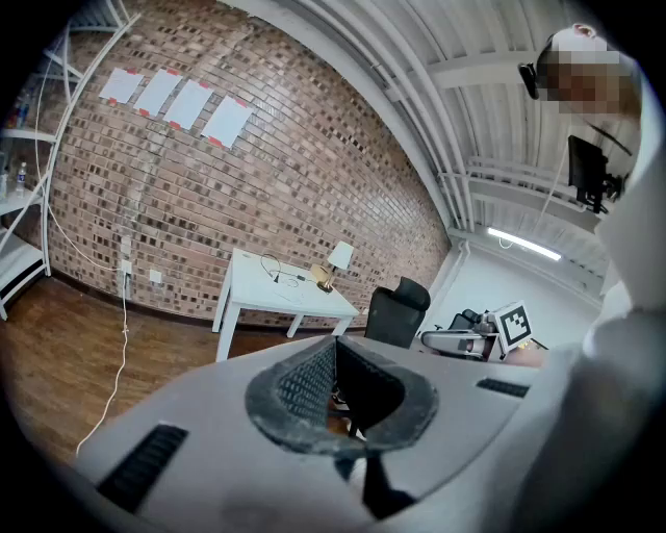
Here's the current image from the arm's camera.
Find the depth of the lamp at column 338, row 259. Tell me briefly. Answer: Around 43.4 inches.
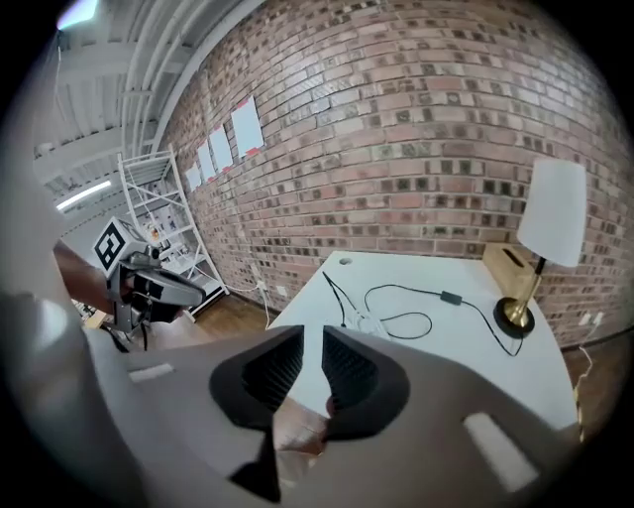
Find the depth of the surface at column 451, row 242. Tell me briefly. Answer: Around 18.5 inches.
